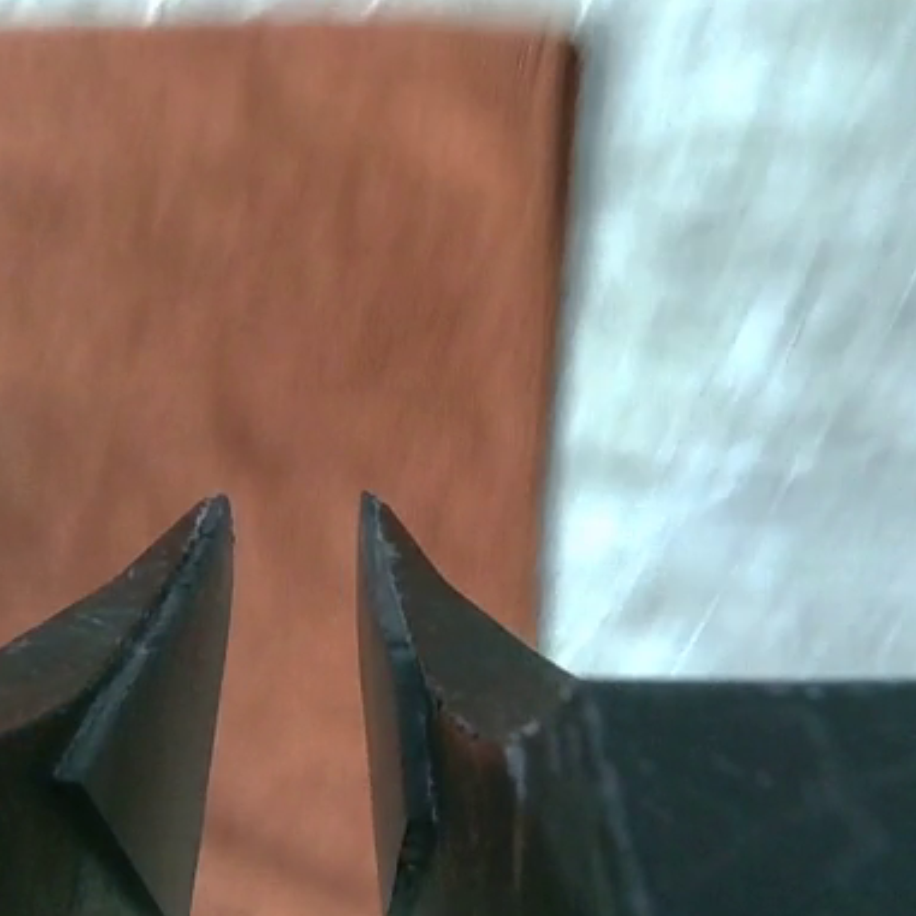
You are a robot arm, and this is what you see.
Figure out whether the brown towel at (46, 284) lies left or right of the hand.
left
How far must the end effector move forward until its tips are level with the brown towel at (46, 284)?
around 4.7 inches
